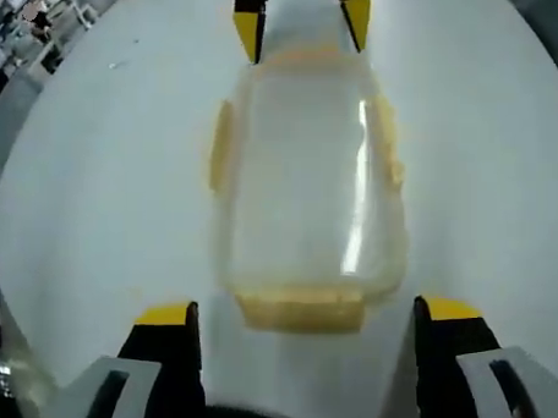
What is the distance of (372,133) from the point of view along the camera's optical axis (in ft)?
0.51

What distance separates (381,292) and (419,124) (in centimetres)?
11.2

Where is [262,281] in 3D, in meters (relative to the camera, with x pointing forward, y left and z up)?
(0.147, 0.010, -0.042)

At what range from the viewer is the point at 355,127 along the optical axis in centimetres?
16.1

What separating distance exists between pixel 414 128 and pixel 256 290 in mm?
143

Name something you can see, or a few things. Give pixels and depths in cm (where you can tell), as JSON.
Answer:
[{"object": "clear plastic container", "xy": [305, 187]}, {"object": "white round table", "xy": [497, 193], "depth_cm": 12.0}]

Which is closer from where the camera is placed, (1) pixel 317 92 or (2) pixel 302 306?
(2) pixel 302 306

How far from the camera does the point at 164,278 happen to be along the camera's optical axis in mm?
166

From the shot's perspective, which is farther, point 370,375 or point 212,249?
point 212,249

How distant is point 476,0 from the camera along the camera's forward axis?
172mm

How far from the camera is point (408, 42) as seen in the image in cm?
17.4

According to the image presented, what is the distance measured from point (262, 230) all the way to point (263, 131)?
7.2cm

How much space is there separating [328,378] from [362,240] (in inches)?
3.21

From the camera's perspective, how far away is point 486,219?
0.389ft

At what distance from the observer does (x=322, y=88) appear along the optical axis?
179 mm

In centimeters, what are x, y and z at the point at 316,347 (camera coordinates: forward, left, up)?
(12.7, -1.8, -7.6)

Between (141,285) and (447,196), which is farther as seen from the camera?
(141,285)

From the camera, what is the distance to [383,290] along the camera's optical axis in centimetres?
12.7
